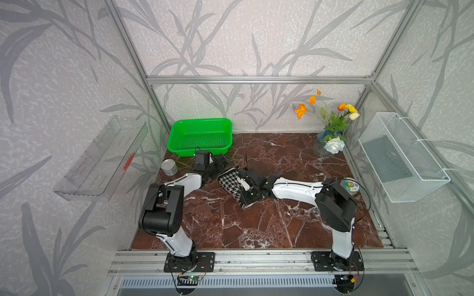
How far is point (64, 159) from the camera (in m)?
0.561
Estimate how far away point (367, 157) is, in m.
0.849
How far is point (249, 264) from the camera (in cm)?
75.0
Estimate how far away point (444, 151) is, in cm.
63.7
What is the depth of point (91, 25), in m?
0.654
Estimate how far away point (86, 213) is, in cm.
64.2
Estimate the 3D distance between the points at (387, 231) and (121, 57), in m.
1.471
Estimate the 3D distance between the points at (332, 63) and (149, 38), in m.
0.876
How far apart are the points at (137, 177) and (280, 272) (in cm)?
80.4
